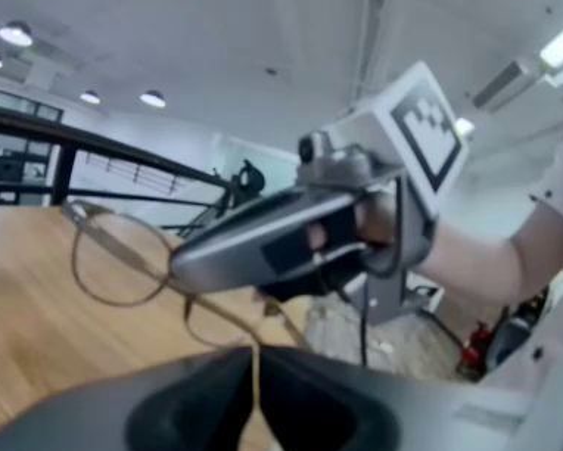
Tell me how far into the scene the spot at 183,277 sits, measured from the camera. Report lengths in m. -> about 0.105 m
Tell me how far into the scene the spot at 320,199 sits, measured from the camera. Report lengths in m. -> about 0.108 m
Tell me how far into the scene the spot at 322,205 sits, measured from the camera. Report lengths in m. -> about 0.106 m
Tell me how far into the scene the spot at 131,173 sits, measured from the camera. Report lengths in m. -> about 4.671 m
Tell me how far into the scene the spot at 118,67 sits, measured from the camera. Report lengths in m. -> about 3.442 m
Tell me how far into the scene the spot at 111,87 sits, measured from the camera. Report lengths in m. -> about 4.011 m
